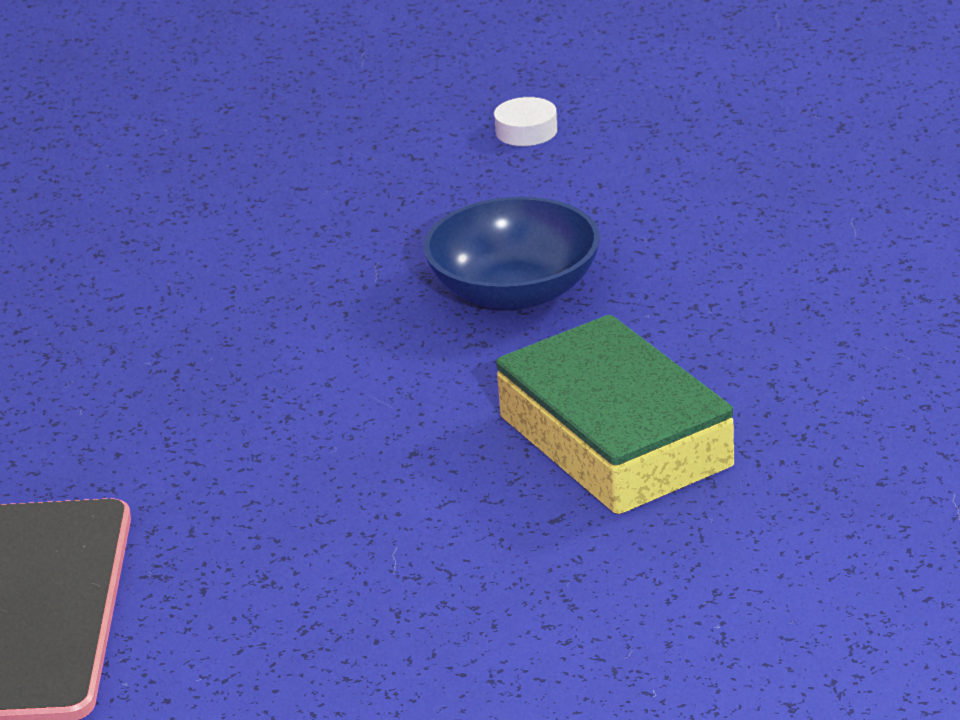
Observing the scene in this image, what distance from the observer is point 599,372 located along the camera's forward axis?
4.088ft

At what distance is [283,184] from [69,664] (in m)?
0.428

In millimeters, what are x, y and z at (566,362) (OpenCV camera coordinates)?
(40, 1, 1255)

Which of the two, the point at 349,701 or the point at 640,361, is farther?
the point at 640,361

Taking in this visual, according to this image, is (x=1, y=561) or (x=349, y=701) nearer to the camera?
(x=349, y=701)

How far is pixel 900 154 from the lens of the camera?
1469mm

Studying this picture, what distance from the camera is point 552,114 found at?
59.44 inches

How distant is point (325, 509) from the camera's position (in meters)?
1.227

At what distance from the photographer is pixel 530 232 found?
4.596 ft

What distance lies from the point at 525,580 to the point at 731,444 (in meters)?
0.122

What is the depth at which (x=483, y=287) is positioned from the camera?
4.366ft

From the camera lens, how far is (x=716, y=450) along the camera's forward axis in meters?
1.220

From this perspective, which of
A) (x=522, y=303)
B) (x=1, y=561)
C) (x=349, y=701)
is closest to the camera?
(x=349, y=701)

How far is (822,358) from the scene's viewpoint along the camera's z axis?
1304 millimetres

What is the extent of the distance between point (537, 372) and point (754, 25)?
17.42 inches

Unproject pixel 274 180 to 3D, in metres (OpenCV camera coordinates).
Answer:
(-0.115, -0.100, 1.494)

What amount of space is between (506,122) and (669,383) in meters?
0.316
